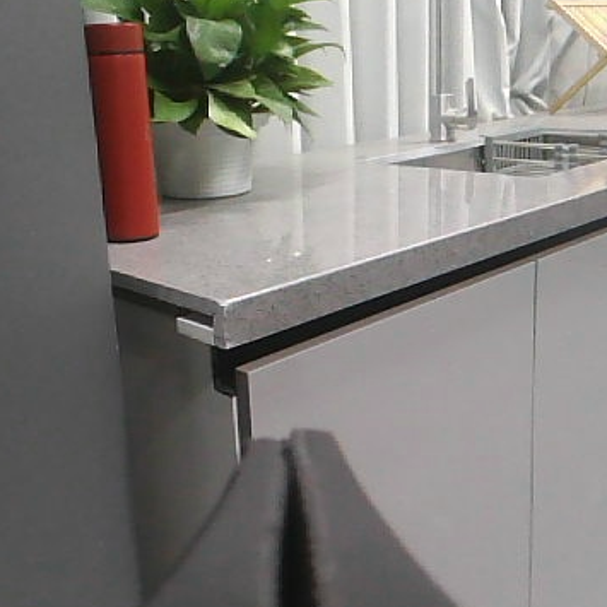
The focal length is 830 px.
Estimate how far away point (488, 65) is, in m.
2.098
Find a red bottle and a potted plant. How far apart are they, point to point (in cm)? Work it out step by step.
Red bottle: at (115, 45), depth ~ 89.2 cm
Potted plant: at (224, 36), depth ~ 107.6 cm
Gap in the image plane ~ 11.7 cm
Depth gap = 107.6 - 89.2 = 18.4 cm
Distance = sqrt(gap in the image plane**2 + depth gap**2) = sqrt(11.7**2 + 18.4**2) = 21.8 cm
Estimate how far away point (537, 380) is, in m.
1.111
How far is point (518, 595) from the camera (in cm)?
116.2
